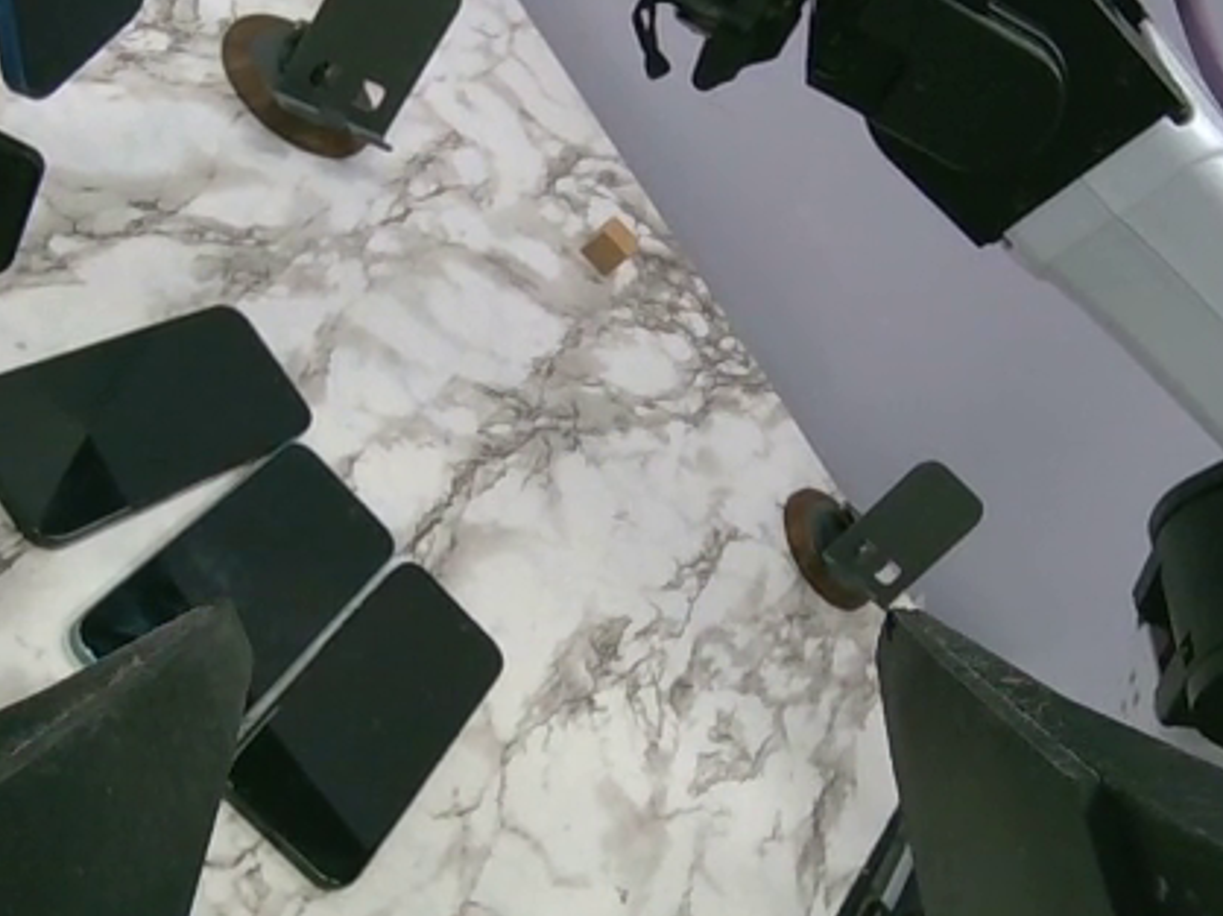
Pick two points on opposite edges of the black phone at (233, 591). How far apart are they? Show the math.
Physical size ≈ 6.9 cm
Edge pixels: (180, 538), (300, 658)
Size in the image = √((300 - 180)² + (658 - 538)²) = 170 px
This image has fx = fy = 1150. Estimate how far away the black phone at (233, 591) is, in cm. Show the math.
Distance = focal length × physical size / size in the image = 1150 × 6.9 / 170 = 46.7 cm
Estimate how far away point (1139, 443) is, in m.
0.805
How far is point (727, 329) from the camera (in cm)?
87.0
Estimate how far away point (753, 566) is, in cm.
75.1
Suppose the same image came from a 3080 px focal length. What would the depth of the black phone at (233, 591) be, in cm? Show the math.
Distance = focal length × physical size / size in the image = 3080 × 6.9 / 170 = 125.0 cm
